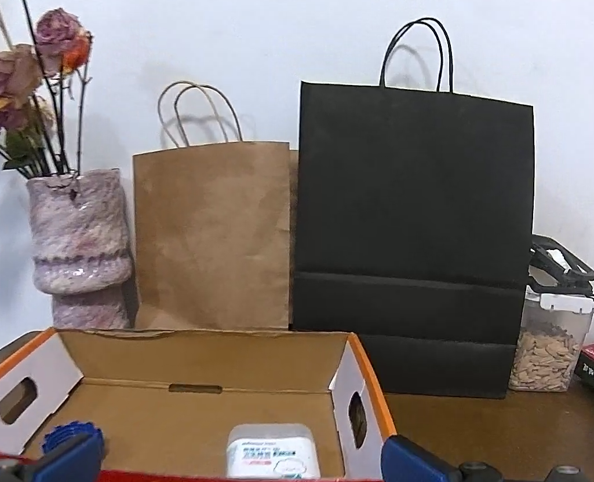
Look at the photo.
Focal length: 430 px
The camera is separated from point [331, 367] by 43.9 cm.
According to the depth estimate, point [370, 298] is 44.9 cm from the camera.
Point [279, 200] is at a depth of 50.0 cm.
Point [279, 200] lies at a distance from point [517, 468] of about 37.7 cm.
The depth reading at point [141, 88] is 55.4 cm.
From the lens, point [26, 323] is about 63.2 cm away.
